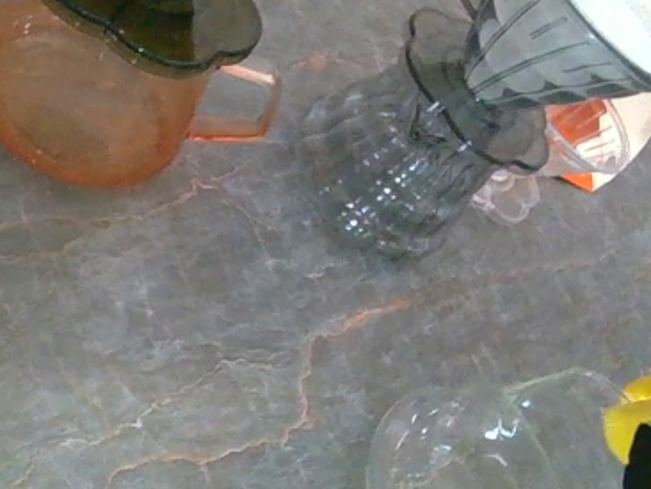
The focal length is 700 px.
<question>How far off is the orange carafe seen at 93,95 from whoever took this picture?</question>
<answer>About 31.6 centimeters.</answer>
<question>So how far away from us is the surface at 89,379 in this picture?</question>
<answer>It's about 26.6 centimeters away.</answer>
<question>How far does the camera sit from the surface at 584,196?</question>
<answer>Estimated at 58.8 centimeters.</answer>
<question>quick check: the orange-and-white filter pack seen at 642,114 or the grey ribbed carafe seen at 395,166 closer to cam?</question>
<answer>The grey ribbed carafe is closer.</answer>
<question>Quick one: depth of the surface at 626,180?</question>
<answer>Roughly 65.2 centimeters.</answer>
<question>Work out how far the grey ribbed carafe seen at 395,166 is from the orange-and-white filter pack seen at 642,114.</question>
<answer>Best guess: 29.2 centimeters.</answer>
